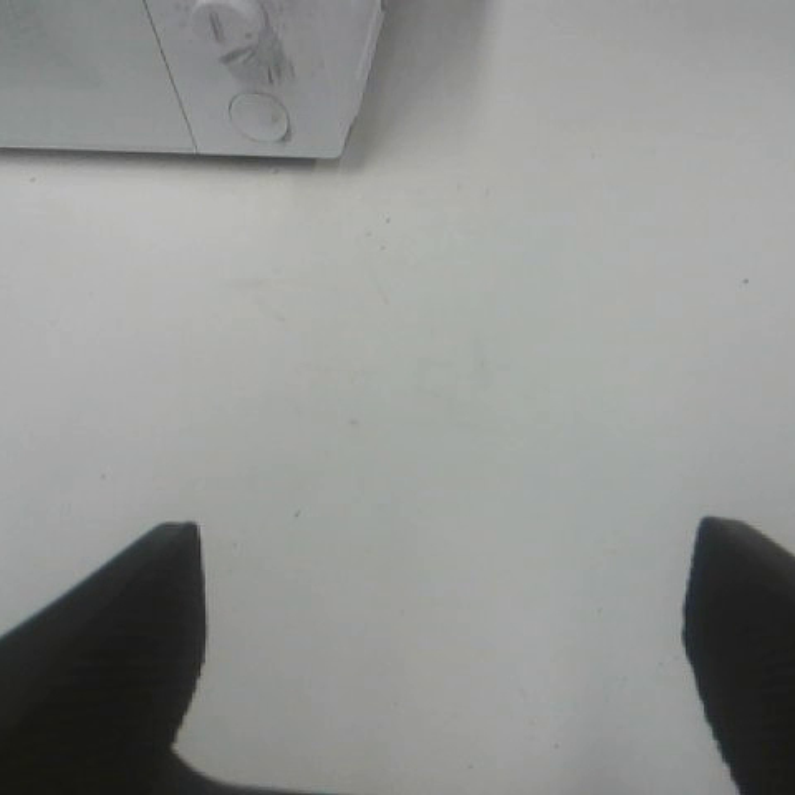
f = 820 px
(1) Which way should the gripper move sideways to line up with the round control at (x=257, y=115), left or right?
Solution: left
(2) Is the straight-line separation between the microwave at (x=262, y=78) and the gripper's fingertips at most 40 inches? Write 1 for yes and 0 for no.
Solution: 1
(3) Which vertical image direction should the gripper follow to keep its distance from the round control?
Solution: down
